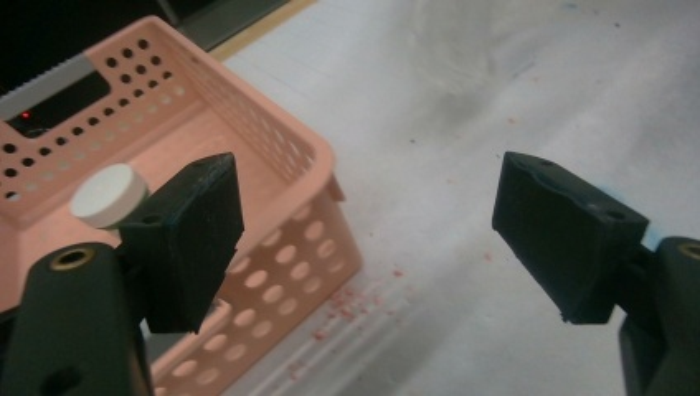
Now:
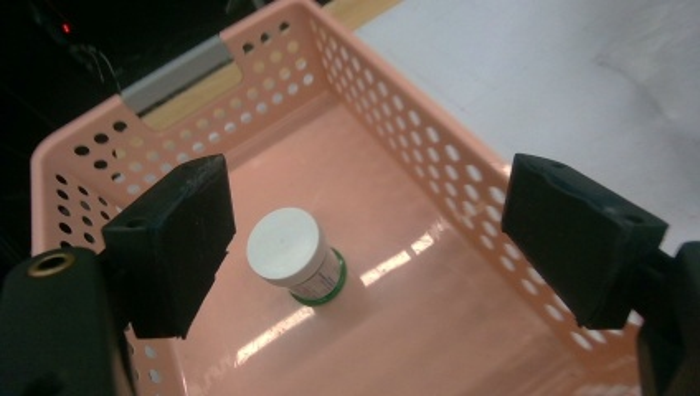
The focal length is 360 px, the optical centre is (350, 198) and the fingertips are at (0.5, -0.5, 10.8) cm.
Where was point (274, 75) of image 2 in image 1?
[144, 86]
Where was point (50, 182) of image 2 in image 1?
out of view
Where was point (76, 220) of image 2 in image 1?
out of view
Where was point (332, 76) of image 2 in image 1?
[199, 88]
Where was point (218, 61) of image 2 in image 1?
[84, 74]
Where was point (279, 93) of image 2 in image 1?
[153, 103]
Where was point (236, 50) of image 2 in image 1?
[100, 64]
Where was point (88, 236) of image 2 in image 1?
out of view
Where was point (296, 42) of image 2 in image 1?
[157, 57]
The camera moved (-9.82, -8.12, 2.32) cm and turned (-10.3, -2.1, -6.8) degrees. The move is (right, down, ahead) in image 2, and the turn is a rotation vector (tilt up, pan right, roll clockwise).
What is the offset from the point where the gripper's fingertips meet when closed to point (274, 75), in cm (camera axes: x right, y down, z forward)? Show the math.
Match in image 1: (144, 86)
Lens distortion: small
With the camera's turn undone = (144, 86) rotated by (10.3, 2.1, 6.8) degrees = (165, -12)
Parallax in x = 165 − 274 = -109 px
Pixels from centre = 165 − 350 = -185 px
Depth = (focal length × move right − pixels from centre × move ahead) / parallax = (360 × (-9.82) − (-185) × 2.32) / (-109) = (-3535.2 − (-429.2)) / (-109) = -3106 / (-109) = 28.5 cm
Right of the camera ≈ -6.0 cm
Down from the camera ≈ -9.9 cm
Offset = (right, down, depth) − fingertips = (-6.0, -9.9, 28.5) − (0.5, -0.5, 10.8) = (-6.5, -9.4, 17.7) cm
Would closing now pinch that exact spot? no
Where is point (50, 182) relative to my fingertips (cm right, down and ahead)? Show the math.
Match in image 1: out of view, so can't triangulate
Depth by eye ≈ 22.2 cm
Right of the camera ≈ -18.8 cm
Down from the camera ≈ -1.0 cm
Offset = (right, down, depth) − fingertips = (-18.8, -1.0, 22.2) − (0.5, -0.5, 10.8) = (-19.3, -0.5, 11.4) cm
Would closing now pinch that exact spot? no
